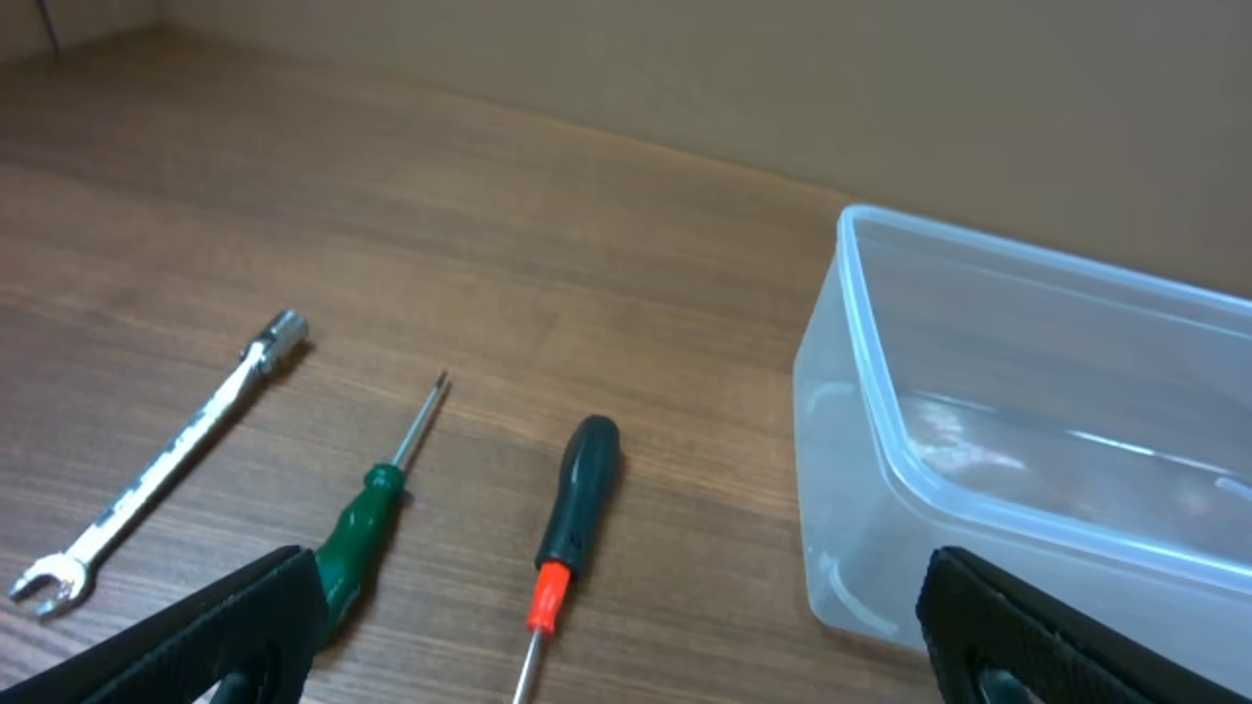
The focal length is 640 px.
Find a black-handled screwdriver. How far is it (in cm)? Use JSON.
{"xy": [593, 450], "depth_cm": 27.0}
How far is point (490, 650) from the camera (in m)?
0.215
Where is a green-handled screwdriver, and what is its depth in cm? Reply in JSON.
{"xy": [355, 544], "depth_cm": 22.3}
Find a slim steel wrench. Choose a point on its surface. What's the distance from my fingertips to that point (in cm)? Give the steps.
Where the fingertips would meet: pixel (620, 578), depth ≈ 9.5 cm
Slim steel wrench: pixel (67, 568), depth ≈ 20.5 cm
Ahead = object depth - fingertip depth = 20.5 - 9.5 = 11.0 cm
Right of the fingertips ≈ -18.2 cm
Down from the fingertips ≈ 3.6 cm
Total distance = sqrt(ahead^2 + right^2 + down^2) = sqrt(11.0^2 + (-18.2)^2 + 3.6^2) = 21.6 cm
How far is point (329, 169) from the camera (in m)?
0.438
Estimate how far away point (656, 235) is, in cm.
45.2
